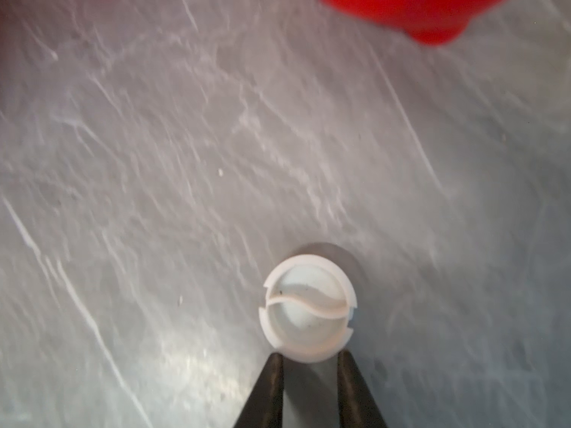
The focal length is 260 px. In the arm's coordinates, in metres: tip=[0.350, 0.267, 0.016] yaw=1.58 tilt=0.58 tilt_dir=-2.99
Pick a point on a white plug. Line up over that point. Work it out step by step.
White plug: pixel (309, 309)
Where the gripper would land: (312, 365)
Gap right in the picture ~ -0.001 m
Gap up in the picture ~ 0.020 m
Picture right, in the arm's axes = (cos(yaw), sin(yaw)) = (cos(1.58), sin(1.58)) = (-0.009, 1.000)
Picture up, in the arm's axes = (-sin(yaw), cos(yaw)) = (-1.000, -0.009)
Move = gap right * picture right + gap up * picture up = -0.001 * (-0.009, 1.000) + 0.020 * (-1.000, -0.009) = (-0.020, -0.001) m
Goal = tip + move = (0.350, 0.267) + (-0.020, -0.001) = (0.330, 0.266) m
Length of the move = sqrt((-0.020)**2 + (-0.001)**2) = 0.02002 m
Lined up before moving (within 0.02 m)? 0.02002 >= 0.02, so no
